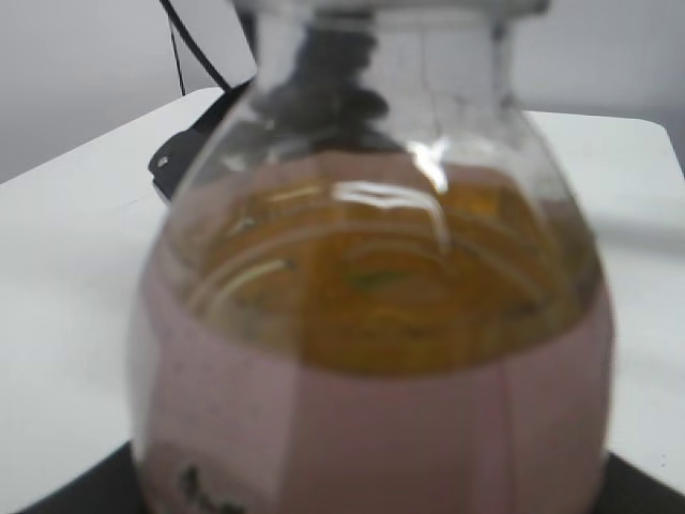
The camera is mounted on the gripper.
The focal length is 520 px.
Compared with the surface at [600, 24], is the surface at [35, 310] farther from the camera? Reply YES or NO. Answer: NO.
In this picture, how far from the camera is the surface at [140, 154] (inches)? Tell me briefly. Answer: Seen from the camera, the surface at [140, 154] lies at a depth of 20.7 in.
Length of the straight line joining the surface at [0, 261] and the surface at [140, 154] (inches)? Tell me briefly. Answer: The straight-line distance between the surface at [0, 261] and the surface at [140, 154] is 7.5 in.
